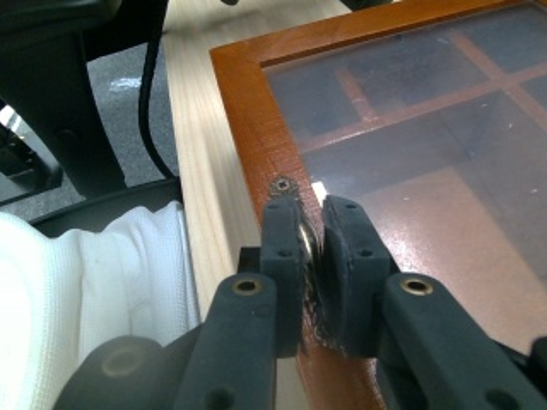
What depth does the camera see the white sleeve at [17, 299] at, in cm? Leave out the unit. 24.8
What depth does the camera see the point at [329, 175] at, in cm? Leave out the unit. 18.5
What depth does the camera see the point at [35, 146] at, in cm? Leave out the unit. 141.7
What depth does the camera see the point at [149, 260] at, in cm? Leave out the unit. 31.0
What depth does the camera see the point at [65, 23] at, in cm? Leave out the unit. 29.1
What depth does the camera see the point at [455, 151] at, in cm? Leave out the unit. 19.0
